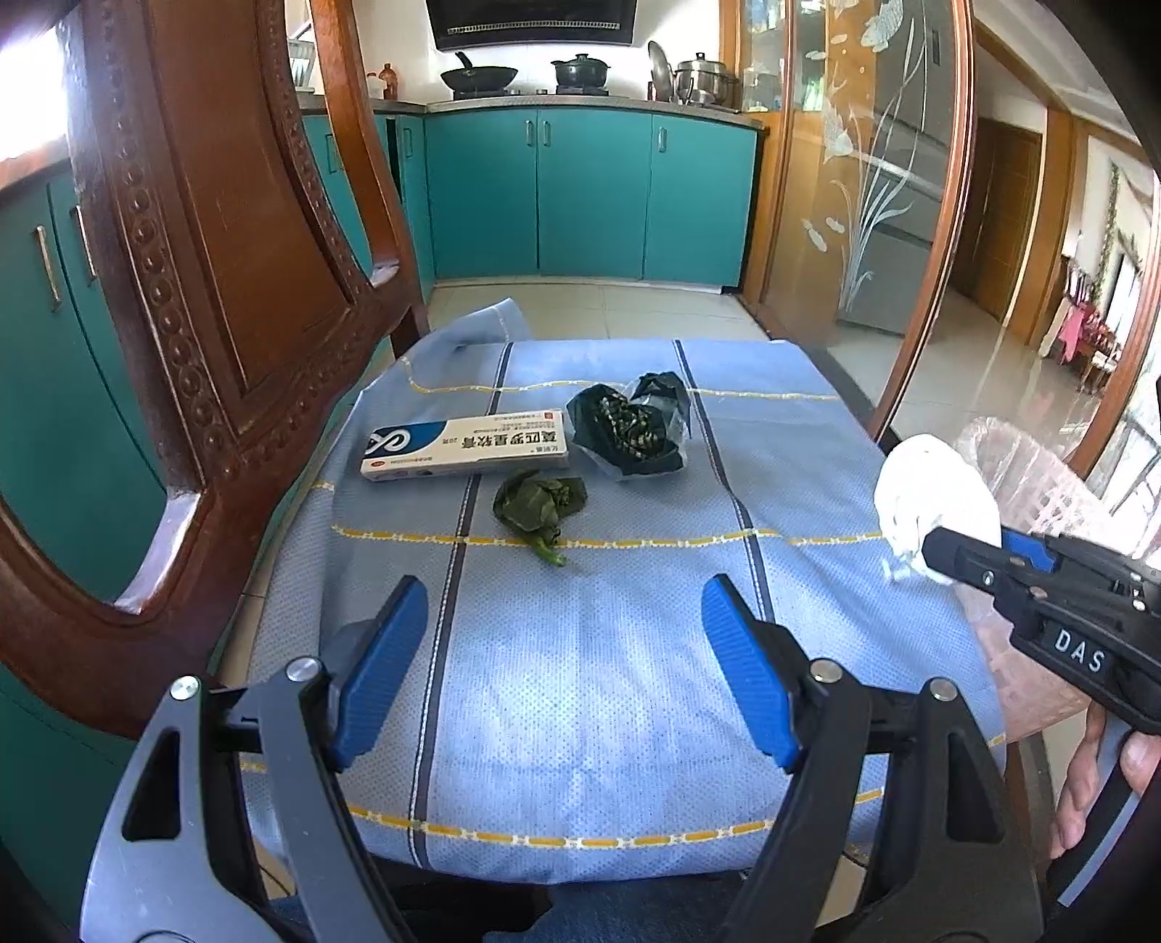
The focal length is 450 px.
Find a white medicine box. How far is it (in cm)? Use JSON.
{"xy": [465, 445], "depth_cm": 27.6}
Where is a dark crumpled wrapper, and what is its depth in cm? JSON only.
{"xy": [630, 424], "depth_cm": 26.0}
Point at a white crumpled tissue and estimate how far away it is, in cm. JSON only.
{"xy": [929, 493], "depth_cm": 13.4}
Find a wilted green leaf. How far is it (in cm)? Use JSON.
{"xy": [541, 504], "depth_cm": 24.7}
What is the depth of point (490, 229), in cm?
155.0
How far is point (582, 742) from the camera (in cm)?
16.3
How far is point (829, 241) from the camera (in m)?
1.01
